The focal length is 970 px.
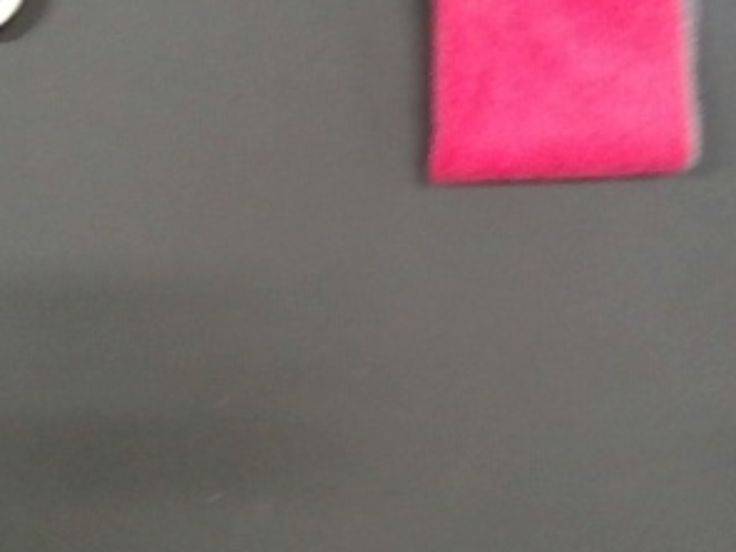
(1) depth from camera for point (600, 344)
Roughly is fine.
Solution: 482 mm
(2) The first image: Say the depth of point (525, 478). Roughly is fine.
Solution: 499 mm
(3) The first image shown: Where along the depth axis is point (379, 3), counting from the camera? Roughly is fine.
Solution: 451 mm
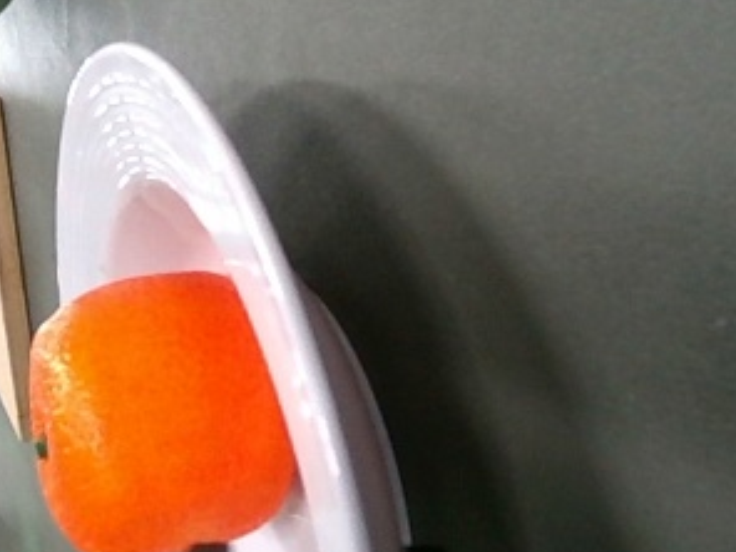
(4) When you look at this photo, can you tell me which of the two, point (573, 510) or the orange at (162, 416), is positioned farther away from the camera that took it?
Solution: The orange at (162, 416)
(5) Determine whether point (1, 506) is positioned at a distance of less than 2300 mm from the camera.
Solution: Yep
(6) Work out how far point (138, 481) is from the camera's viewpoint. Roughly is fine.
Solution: 196 mm
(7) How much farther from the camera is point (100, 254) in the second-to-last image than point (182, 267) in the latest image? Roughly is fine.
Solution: 228 mm
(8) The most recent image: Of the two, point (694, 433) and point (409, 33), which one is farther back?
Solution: Point (409, 33)
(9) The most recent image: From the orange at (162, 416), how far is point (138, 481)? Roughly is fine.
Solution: 14 mm
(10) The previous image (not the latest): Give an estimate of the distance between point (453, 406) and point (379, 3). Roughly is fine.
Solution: 202 mm
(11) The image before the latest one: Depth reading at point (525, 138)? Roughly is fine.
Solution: 444 mm
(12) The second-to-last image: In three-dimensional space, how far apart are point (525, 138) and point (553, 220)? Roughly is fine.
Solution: 48 mm
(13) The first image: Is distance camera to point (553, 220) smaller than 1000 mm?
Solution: Yep
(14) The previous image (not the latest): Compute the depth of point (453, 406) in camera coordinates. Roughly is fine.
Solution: 492 mm
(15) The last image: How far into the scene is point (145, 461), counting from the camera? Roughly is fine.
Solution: 196 mm
